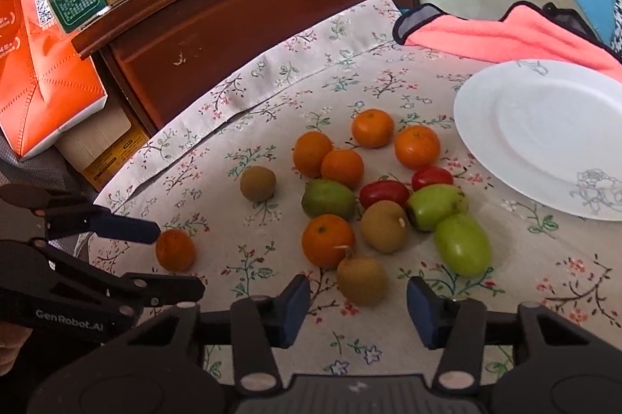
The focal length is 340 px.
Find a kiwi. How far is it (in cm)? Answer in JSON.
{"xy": [385, 227], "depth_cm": 18.8}
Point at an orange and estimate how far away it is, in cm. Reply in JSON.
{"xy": [327, 237], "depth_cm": 18.8}
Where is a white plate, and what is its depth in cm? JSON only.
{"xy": [560, 131], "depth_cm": 23.0}
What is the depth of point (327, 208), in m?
0.208
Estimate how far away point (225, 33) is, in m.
0.334
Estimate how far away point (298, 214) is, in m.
0.235
